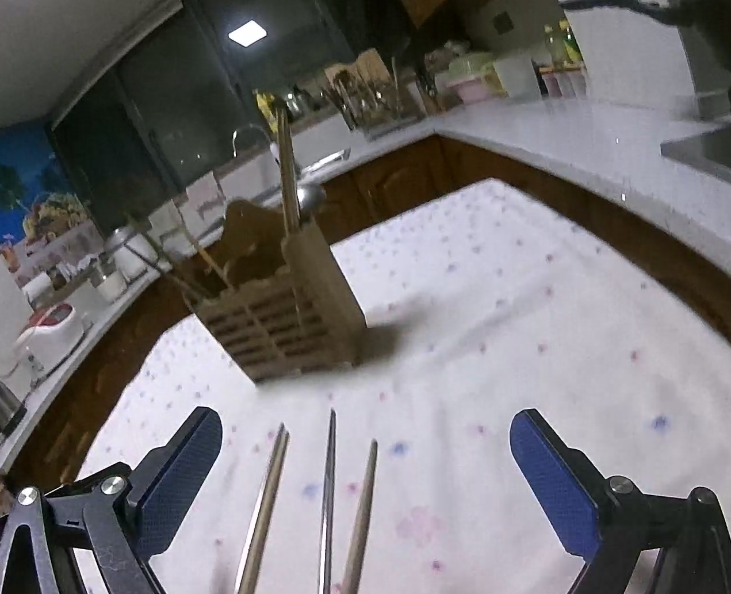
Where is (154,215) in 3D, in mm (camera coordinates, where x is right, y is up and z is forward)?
(-1277, 502, 1839)

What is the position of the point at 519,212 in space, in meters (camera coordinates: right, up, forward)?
(0.206, 0.114, 0.434)

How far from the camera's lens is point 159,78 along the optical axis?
63.49 inches

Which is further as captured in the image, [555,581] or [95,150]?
[95,150]

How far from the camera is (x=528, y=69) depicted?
836mm

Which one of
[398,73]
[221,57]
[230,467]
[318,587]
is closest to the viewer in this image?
[318,587]

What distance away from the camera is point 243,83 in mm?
1682

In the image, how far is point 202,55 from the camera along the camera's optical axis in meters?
1.577

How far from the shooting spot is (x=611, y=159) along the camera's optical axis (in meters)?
0.337

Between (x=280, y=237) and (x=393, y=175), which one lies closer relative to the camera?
(x=280, y=237)

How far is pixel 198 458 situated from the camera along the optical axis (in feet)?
0.288

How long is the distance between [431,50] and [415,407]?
1983 millimetres

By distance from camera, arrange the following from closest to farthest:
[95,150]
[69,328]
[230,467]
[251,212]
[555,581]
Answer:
[555,581], [230,467], [251,212], [69,328], [95,150]

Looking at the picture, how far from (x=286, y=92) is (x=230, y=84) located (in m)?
0.347

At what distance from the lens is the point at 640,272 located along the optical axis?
0.238 metres

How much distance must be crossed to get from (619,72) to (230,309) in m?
0.821

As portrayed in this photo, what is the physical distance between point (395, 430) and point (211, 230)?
5.171 ft

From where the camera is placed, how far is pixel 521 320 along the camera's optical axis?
0.912 ft

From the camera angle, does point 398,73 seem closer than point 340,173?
No

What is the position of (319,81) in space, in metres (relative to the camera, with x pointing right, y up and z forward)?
(-0.250, 1.185, 1.681)

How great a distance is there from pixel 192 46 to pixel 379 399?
2281 mm

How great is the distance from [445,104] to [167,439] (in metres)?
1.672

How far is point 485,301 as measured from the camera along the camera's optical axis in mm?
322
